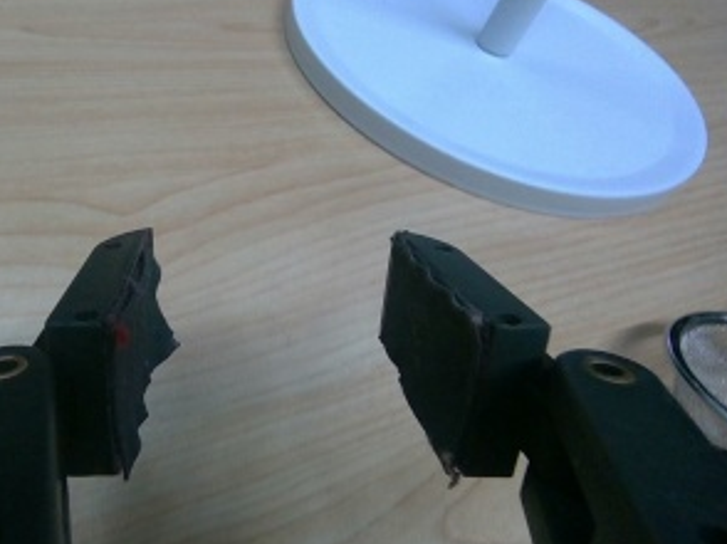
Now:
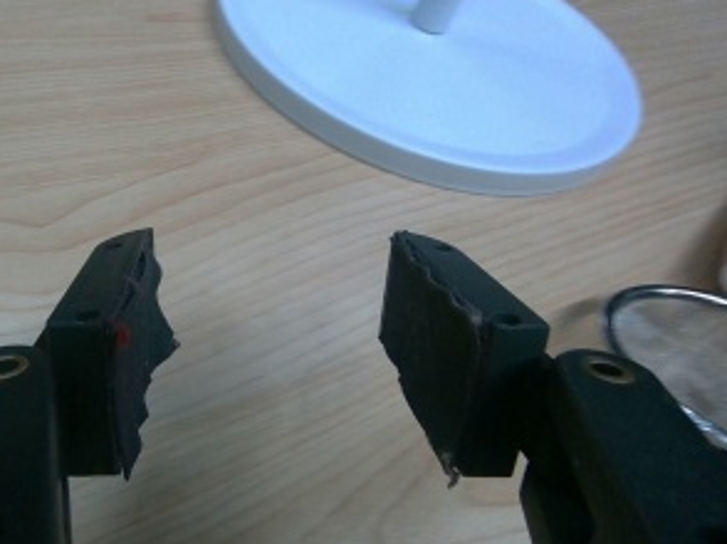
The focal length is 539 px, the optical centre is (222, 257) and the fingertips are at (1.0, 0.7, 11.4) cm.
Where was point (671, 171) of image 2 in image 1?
out of view
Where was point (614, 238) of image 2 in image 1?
[677, 265]
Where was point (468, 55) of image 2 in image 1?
[532, 79]
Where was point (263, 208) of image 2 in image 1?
[331, 213]
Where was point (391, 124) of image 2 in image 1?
[457, 140]
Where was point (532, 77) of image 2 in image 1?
[596, 104]
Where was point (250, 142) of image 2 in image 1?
[321, 149]
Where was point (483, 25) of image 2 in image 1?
[548, 51]
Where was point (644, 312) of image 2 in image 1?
[708, 339]
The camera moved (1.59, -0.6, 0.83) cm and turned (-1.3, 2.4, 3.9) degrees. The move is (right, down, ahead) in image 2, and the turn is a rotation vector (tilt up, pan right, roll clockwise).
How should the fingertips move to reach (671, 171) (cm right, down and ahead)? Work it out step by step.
Match in image 1: out of view, so can't triangulate
Depth by eye: about 24.4 cm
Right of the camera: about 20.6 cm
Down from the camera: about -3.9 cm
From the fingertips = (right, down, depth) - fingertips = (20.6, -3.9, 24.4) - (1.0, 0.7, 11.4) = (19.6, -4.6, 13.0) cm
Between the fingers? no
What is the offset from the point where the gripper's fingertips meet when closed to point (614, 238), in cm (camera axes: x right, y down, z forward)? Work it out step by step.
Match in image 1: (677, 265)
Lens distortion: small
Corrected for the turn = (677, 265) rotated by (1.3, -2.4, -3.9) degrees = (639, 224)
Disparity in x = 639 - 614 = 25 px
Pixels from centre = 639 - 222 = 417 px
Depth = (focal length * move right - pixels from centre * move ahead) / disparity = (539 * 1.59 - 417 * 0.83) / 25 = (857.01 - 346.11) / 25 = 510.9 / 25 = 20.4 cm
Right of the camera: about 15.0 cm
Down from the camera: about -0.7 cm
From the fingertips = (right, down, depth) - fingertips = (15.0, -0.7, 20.4) - (1.0, 0.7, 11.4) = (14.0, -1.4, 9.0) cm
Between the fingers? no
